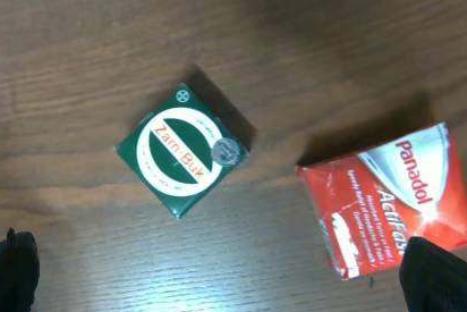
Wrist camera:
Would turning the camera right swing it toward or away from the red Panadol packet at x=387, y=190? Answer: toward
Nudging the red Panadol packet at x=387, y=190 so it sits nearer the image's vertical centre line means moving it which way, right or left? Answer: left
